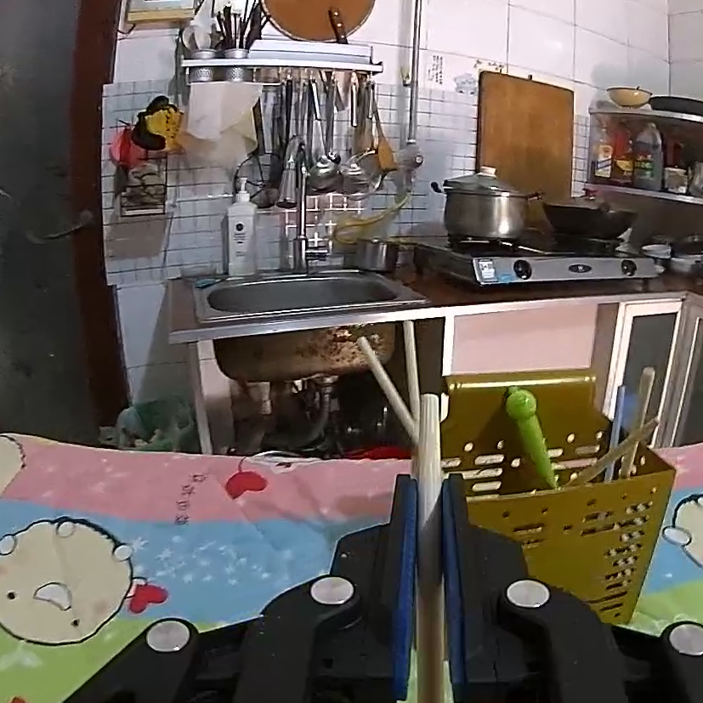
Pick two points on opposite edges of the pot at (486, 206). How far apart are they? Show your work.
Physical span ≈ 24.5 cm
Opposite edges: (444, 220), (528, 193)
Apparent span = √((528 − 444)² + (220 − 193)²) = 88 px
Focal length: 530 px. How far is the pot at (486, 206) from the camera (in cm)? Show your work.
Distance = focal length × physical span / apparent span = 530 × 24.5 / 88 = 147.6 cm
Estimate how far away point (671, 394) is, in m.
1.691
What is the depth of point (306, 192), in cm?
142.0
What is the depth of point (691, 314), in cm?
157.5
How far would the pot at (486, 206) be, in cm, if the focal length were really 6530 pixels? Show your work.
Distance = focal length × physical span / apparent span = 6530 × 24.5 / 88 = 1818.0 cm
